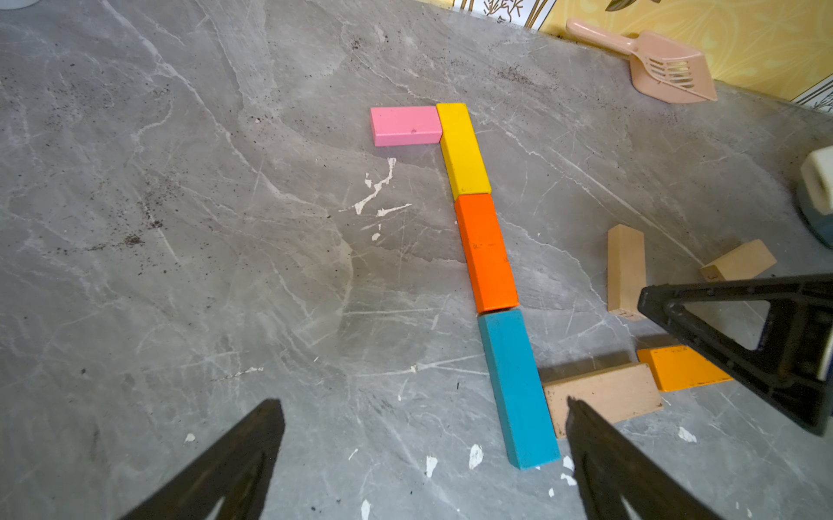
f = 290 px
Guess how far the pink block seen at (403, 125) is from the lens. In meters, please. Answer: about 0.251 m
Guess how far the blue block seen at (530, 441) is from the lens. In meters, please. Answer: about 0.183 m
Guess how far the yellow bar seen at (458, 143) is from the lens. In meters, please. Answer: about 0.257 m
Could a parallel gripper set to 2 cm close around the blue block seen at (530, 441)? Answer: nope
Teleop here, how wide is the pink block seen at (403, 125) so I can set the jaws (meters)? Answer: about 0.032 m
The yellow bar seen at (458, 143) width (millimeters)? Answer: about 32 mm
